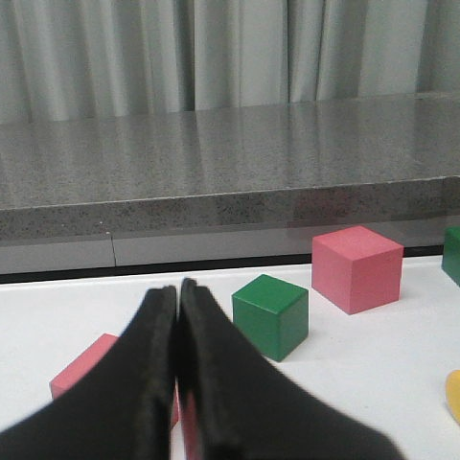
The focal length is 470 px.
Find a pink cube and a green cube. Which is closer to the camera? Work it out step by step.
Pink cube: at (356, 261), depth: about 44.0 cm
Green cube: at (270, 306), depth: about 39.8 cm
Depths: 39.8 < 44.0
Closer: green cube
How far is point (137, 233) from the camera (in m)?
0.553
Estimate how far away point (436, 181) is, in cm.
51.7
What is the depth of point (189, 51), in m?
1.120
